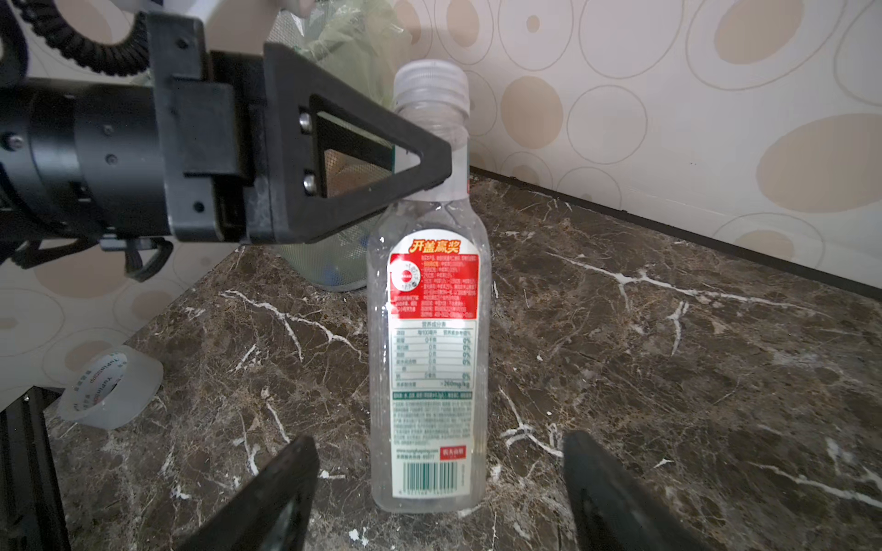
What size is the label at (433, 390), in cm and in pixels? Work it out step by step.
Physical size ≈ 11.9 cm
Edge pixels: (433, 229), (433, 497)
Apparent size = 497 − 229 = 268 px
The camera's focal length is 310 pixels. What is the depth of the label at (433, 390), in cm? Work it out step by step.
Depth = focal length × physical size / apparent size = 310 × 11.9 / 268 = 13.8 cm
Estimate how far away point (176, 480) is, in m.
0.362
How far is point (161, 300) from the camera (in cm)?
58.1
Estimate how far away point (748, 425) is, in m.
0.285
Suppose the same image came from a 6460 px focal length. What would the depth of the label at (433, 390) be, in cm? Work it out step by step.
Depth = focal length × physical size / apparent size = 6460 × 11.9 / 268 = 286.8 cm
